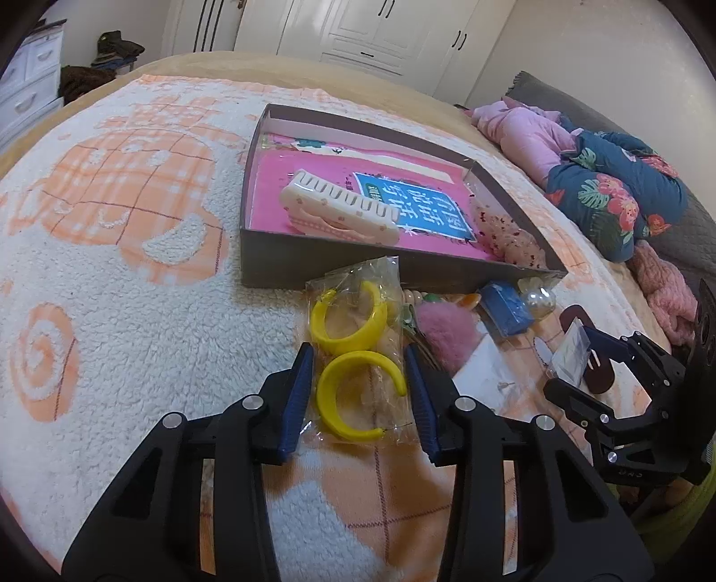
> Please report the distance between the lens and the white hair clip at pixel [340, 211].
0.152 meters.
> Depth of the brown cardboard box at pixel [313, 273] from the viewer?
0.143 meters.
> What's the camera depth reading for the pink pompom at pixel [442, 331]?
0.126 meters.
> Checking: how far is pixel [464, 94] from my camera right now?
2.235 meters.
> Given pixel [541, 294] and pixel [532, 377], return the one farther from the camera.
Pixel [541, 294].
